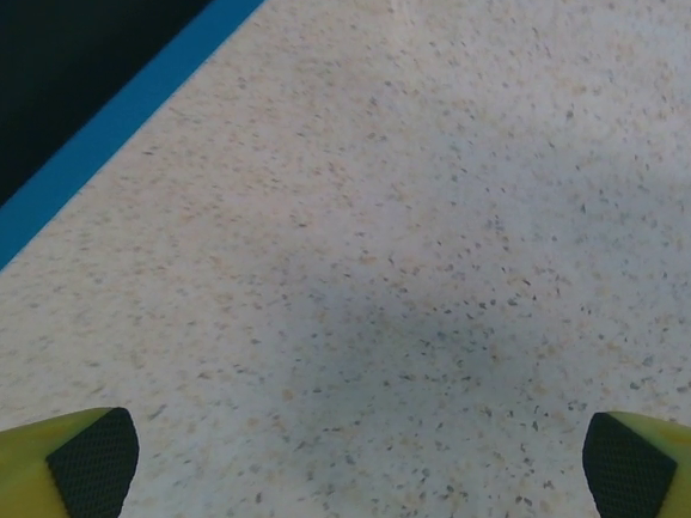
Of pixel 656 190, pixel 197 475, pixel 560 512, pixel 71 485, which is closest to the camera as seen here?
pixel 71 485

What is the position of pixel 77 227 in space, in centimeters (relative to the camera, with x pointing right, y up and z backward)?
(-15.0, 1.7, -26.0)

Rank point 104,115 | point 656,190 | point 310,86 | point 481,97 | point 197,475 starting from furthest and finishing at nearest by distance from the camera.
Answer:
1. point 104,115
2. point 310,86
3. point 481,97
4. point 656,190
5. point 197,475

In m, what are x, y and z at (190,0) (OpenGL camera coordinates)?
(-0.114, 0.190, -0.342)

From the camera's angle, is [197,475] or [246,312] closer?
[197,475]

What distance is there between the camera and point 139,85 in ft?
1.02

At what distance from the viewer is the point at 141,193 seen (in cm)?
26.4

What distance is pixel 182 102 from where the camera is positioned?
295 mm

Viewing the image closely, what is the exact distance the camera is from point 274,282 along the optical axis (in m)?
0.22

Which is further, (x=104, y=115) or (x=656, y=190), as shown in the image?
(x=104, y=115)

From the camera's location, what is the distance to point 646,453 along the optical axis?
0.241ft

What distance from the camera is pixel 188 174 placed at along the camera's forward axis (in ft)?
0.87

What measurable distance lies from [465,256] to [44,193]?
0.827 feet

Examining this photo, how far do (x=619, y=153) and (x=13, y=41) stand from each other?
0.33 m

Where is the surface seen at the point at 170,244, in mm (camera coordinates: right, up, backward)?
(-91, 7, -242)

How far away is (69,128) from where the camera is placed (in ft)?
1.01

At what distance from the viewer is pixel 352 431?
182 millimetres

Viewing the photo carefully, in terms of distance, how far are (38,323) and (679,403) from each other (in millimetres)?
285

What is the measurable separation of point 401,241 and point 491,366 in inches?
2.76

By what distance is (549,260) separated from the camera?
0.20m

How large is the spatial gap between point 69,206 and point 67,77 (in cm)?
9.2

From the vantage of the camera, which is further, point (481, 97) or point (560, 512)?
point (481, 97)

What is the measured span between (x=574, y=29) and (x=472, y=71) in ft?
0.21
